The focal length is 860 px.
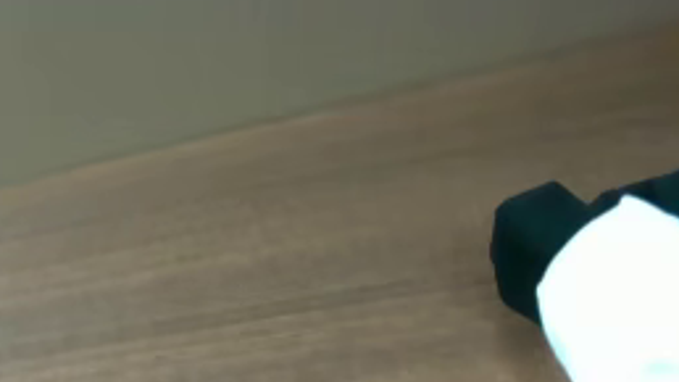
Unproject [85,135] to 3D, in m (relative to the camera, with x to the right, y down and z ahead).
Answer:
(-0.191, -0.041, 0.621)

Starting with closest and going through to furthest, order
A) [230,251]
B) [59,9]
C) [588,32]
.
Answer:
1. [230,251]
2. [59,9]
3. [588,32]

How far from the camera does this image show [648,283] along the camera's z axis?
0.345 metres

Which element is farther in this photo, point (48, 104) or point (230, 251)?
point (48, 104)

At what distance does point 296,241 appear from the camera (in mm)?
486

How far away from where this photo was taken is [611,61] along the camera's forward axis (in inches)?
23.25

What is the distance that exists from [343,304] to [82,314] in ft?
0.485

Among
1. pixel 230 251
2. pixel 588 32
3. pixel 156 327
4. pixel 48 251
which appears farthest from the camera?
pixel 588 32

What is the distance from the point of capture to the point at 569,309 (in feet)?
1.150

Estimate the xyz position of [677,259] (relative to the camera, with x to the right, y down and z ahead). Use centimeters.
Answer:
(12.2, 2.5, 35.4)

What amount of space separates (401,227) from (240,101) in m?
0.195

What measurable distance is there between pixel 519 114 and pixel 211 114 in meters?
0.210

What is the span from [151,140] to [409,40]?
7.80 inches

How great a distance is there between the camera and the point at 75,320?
1.504ft

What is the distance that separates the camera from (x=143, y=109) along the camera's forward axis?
0.614m

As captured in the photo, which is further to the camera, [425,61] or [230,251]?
[425,61]

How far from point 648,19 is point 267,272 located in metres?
0.324

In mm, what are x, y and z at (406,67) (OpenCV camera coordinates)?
(43, -86, 616)

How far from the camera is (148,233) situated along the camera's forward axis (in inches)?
20.63

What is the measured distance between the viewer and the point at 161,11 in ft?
1.892

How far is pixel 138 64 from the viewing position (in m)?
0.596

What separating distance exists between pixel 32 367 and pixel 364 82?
0.311m
